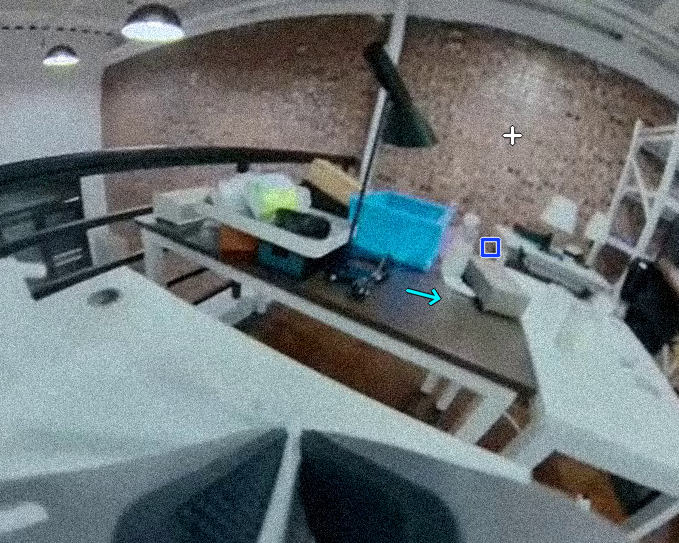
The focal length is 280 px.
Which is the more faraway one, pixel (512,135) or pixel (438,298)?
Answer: pixel (512,135)
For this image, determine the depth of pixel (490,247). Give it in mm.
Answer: 2409
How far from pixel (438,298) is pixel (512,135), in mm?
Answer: 2205
